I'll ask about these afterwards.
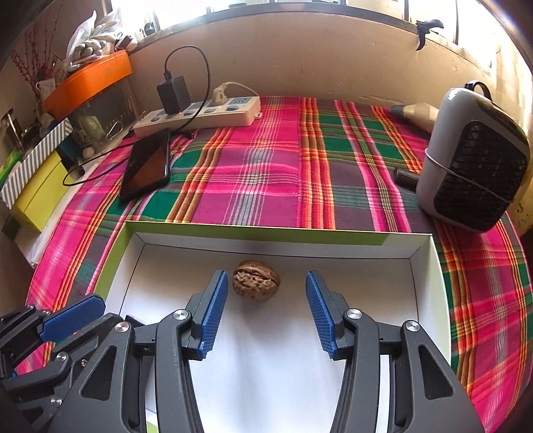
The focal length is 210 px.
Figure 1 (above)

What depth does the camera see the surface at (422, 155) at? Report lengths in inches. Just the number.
8.8
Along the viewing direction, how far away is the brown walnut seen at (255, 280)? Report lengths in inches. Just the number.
4.7
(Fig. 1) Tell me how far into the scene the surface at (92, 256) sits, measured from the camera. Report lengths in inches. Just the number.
6.8
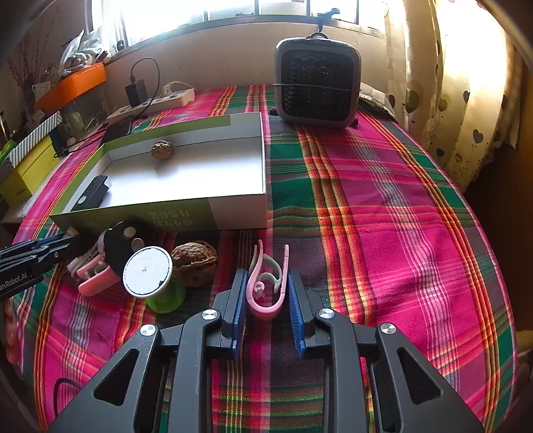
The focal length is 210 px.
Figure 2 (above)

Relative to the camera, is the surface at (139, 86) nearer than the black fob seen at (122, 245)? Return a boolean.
False
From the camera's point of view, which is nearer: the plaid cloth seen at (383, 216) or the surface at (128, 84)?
plaid cloth seen at (383, 216)
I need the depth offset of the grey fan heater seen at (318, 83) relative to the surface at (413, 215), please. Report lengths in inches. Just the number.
2.1
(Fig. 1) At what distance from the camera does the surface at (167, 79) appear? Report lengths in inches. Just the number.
10.7
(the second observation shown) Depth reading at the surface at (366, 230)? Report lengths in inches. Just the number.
5.9
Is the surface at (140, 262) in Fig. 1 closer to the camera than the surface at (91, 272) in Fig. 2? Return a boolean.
False
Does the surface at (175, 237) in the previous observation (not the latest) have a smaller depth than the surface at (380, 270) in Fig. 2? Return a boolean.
False
